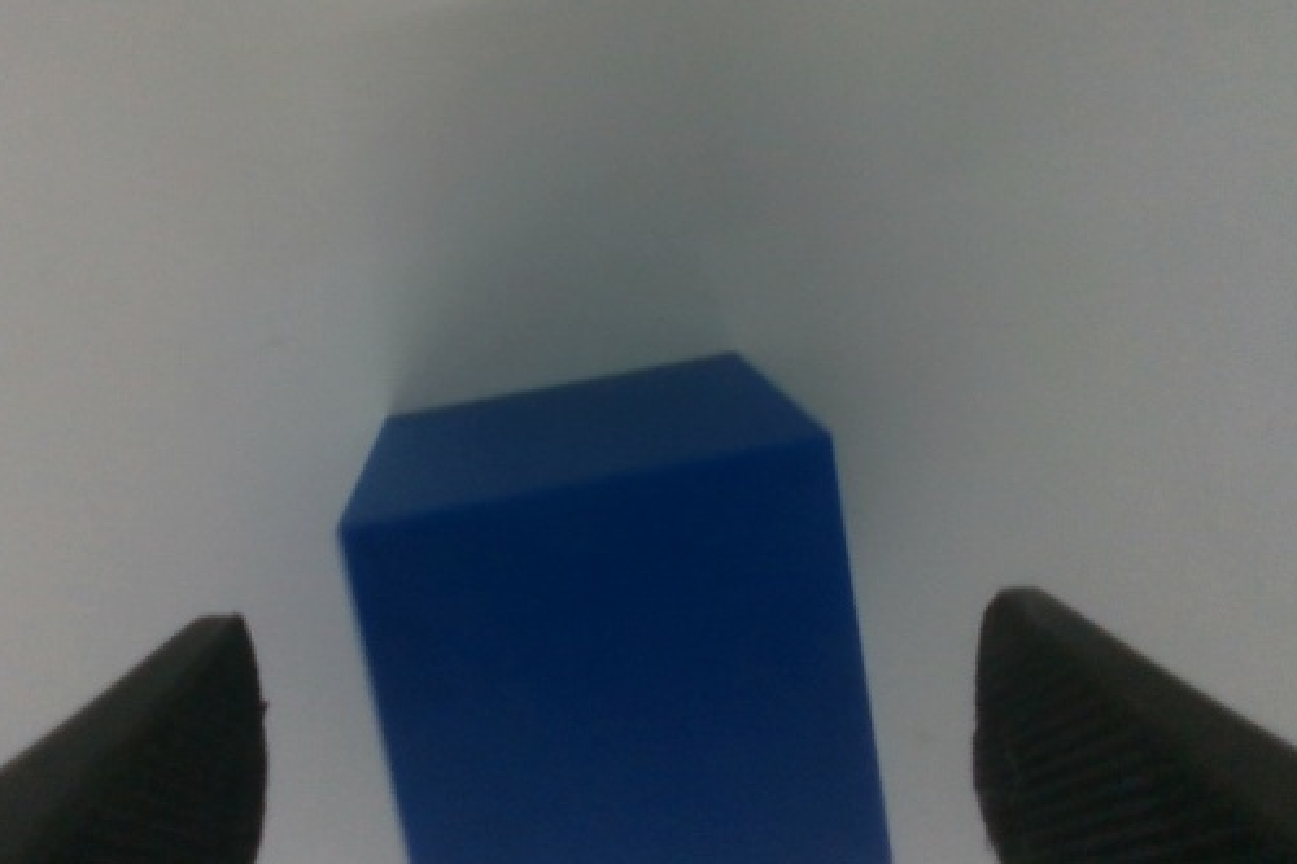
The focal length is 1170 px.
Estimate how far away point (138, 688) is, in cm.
10.1
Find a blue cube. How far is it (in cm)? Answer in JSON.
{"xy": [616, 608], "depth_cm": 14.0}
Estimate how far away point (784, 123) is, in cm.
16.5
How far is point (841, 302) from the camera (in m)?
0.171
